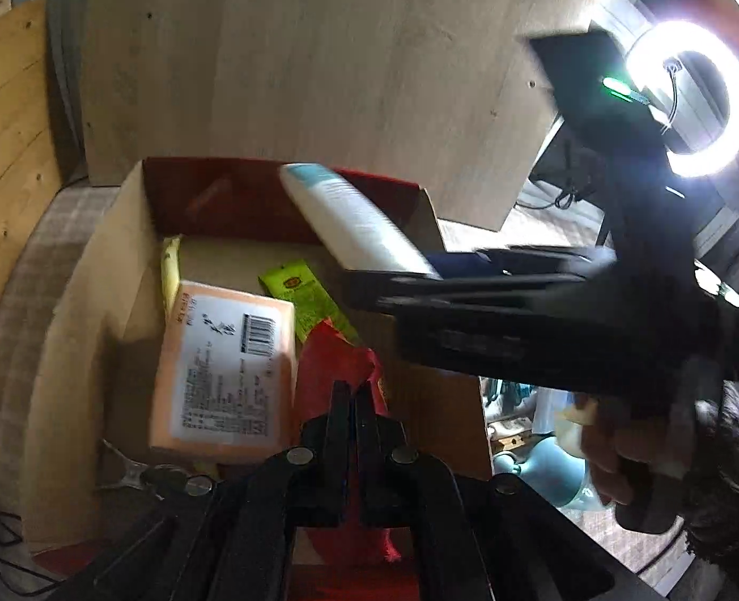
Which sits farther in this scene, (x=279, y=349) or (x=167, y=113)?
(x=167, y=113)

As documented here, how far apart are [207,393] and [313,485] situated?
11.8 cm

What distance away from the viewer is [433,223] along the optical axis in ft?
0.818

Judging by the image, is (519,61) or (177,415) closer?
(177,415)

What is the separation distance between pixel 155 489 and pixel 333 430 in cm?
16.9

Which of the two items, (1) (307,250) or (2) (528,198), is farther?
(2) (528,198)

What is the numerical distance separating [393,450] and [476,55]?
356 millimetres

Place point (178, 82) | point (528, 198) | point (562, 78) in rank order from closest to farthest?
point (562, 78) → point (178, 82) → point (528, 198)

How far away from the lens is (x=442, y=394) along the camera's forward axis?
0.674ft

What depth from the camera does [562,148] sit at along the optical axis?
46.2 centimetres

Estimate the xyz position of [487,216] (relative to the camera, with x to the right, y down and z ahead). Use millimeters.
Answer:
(158, -112, 404)

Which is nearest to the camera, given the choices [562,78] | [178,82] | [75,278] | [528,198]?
[562,78]

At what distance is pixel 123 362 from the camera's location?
0.199 meters

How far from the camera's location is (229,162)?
0.748 ft

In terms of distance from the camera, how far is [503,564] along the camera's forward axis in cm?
4.7

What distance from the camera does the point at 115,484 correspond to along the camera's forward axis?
0.149m

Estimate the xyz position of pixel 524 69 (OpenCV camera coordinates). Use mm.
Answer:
(174, -253, 263)

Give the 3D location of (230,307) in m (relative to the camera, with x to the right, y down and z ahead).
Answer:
(-0.090, 0.004, 0.198)

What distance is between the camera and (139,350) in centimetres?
20.9

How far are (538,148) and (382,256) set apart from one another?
323mm

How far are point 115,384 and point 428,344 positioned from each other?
0.761ft

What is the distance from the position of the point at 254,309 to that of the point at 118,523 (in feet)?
0.640

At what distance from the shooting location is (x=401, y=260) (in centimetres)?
15.2
